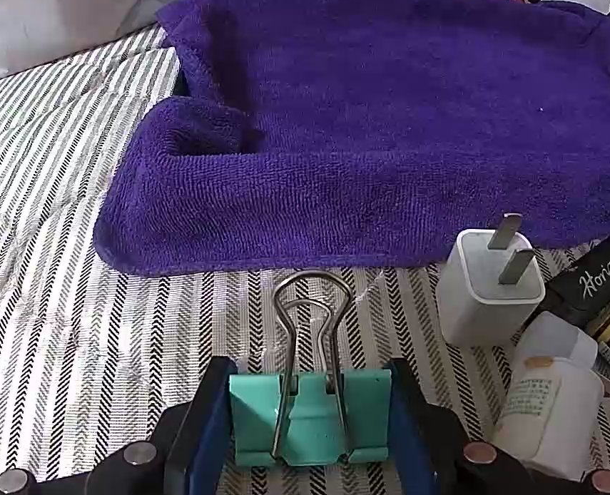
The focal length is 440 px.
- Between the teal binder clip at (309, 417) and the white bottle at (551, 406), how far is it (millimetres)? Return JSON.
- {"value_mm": 61}
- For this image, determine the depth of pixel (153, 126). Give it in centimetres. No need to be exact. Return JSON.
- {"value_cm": 14}
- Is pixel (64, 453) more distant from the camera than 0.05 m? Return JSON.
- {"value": true}
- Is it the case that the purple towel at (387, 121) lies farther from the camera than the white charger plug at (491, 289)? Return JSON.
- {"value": true}
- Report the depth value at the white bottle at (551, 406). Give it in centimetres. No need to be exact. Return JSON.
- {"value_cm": 9}
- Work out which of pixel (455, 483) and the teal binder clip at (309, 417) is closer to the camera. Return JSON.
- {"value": "pixel (455, 483)"}
